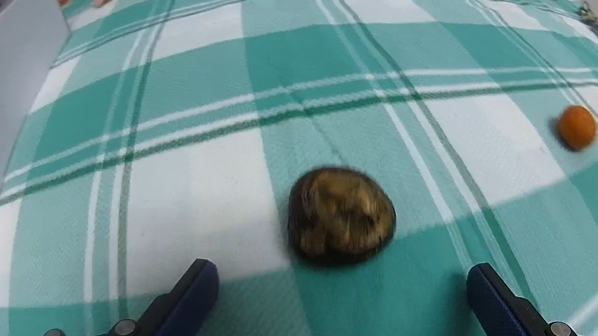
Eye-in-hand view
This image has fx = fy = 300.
Would the small orange at <576, 127> lead if the small orange at <576, 127> and the dark brown shrivelled fruit at <341, 216> got reeled in toward the camera together?
A) yes
B) no
B
Suppose a depth sensor's output is colored so far things are bright and near things are dark. Which of the small orange at <576, 127> or the dark brown shrivelled fruit at <341, 216> shows up darker?
A) the dark brown shrivelled fruit
B) the small orange
A
If the robot grabbed the small orange at <576, 127> when it meant to grab the dark brown shrivelled fruit at <341, 216>, did it err to the left or right?
A) left
B) right
B
Which direction should a lid resting on the dark brown shrivelled fruit at <341, 216> be shifted in the image to cover the small orange at <576, 127> instead, left or right?
A) left
B) right
B
